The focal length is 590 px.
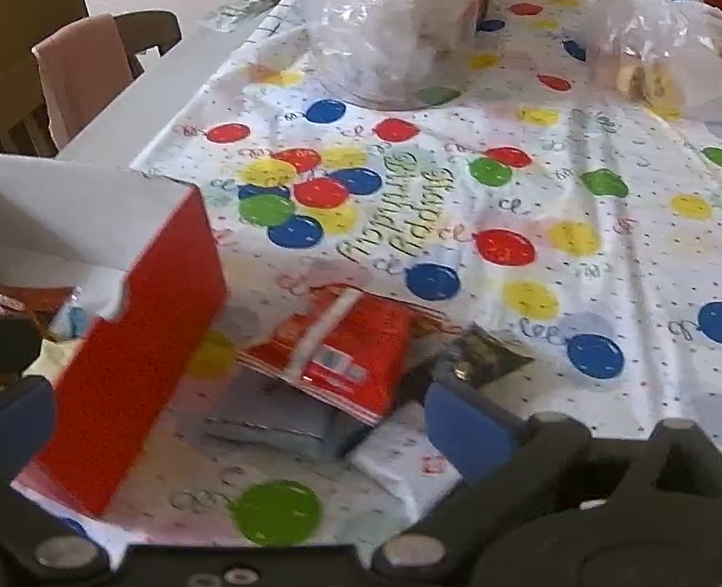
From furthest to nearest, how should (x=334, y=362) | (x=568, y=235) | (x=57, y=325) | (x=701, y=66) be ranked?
(x=701, y=66)
(x=568, y=235)
(x=57, y=325)
(x=334, y=362)

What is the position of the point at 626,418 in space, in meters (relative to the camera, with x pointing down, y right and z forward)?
(0.083, 0.178, 0.355)

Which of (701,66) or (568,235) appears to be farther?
(701,66)

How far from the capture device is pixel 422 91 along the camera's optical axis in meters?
0.594

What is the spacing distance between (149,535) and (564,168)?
1.503 feet

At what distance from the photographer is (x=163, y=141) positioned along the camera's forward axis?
0.572m

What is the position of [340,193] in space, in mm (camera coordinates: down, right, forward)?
(-88, -17, 514)

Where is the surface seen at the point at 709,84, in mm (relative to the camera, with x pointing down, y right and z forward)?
(-208, 388, 526)

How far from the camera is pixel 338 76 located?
601mm

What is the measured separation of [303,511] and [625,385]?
22.6 centimetres

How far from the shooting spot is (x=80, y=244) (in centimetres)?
44.6

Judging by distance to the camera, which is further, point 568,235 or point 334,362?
point 568,235

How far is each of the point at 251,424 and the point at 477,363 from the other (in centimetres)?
14.0

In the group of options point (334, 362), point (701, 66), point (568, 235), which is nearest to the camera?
point (334, 362)

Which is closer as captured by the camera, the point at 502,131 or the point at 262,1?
the point at 502,131

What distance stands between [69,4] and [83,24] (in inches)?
77.91

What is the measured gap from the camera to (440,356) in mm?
369

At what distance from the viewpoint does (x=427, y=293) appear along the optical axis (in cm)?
43.1

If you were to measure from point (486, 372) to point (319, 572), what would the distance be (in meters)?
0.307

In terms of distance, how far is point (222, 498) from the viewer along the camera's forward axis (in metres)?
0.327

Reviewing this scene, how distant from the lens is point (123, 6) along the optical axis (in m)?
1.111

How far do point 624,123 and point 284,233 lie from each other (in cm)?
39.3

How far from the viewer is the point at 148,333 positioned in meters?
0.333
